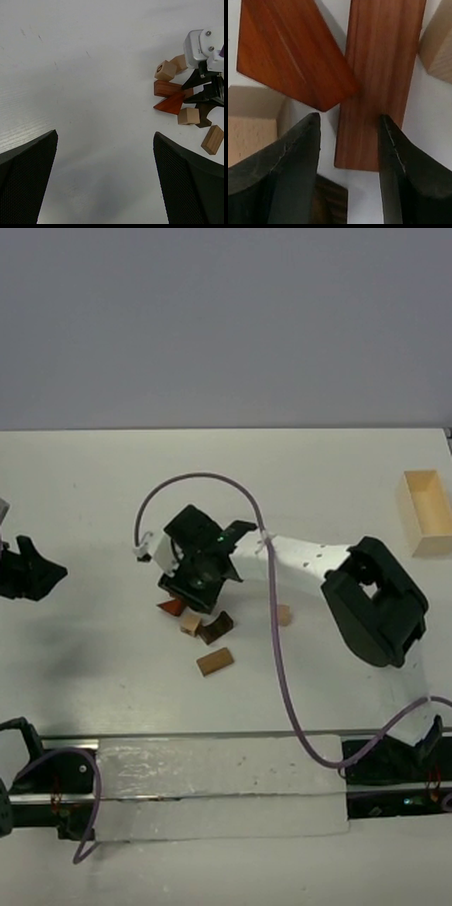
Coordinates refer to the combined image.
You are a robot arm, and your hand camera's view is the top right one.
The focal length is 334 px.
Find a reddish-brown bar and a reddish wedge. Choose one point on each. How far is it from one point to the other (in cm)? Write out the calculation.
Reddish-brown bar: at (378, 73), depth ~ 14.0 cm
Reddish wedge: at (289, 48), depth ~ 12.0 cm
Gap across the image ~ 3.4 cm
Depth gap = 14.0 - 12.0 = 2.0 cm
Total distance = sqrt(gap across the image**2 + depth gap**2) = sqrt(3.4**2 + 2.0**2) = 3.9 cm
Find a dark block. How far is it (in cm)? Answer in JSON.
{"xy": [324, 218], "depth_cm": 16.4}
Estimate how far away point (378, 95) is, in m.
0.145
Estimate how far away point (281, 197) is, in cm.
8.5
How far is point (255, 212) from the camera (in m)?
0.065
